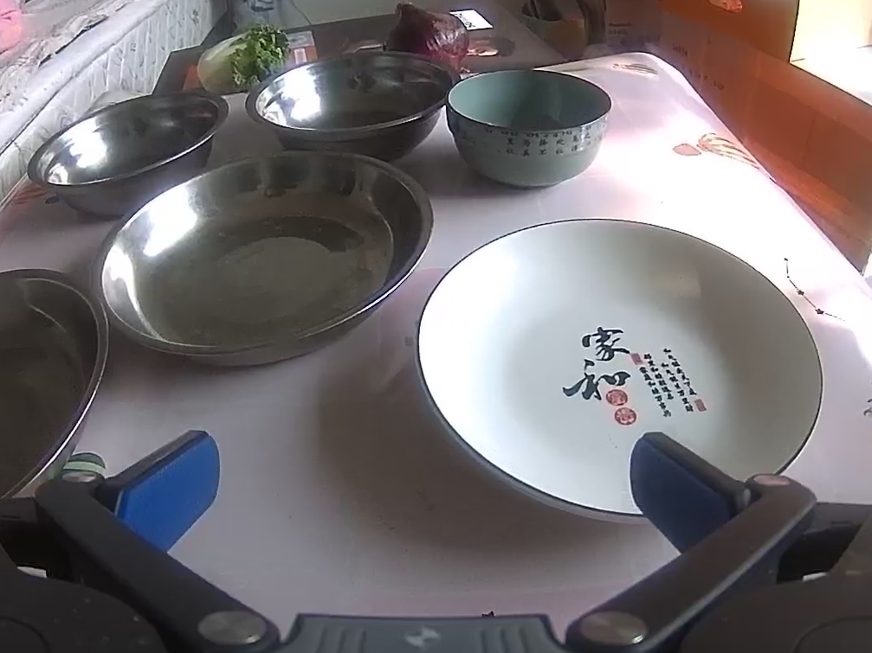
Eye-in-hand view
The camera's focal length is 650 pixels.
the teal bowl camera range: 47.9 cm
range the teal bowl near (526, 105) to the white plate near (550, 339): 23.4 cm
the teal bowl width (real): 10.3 cm
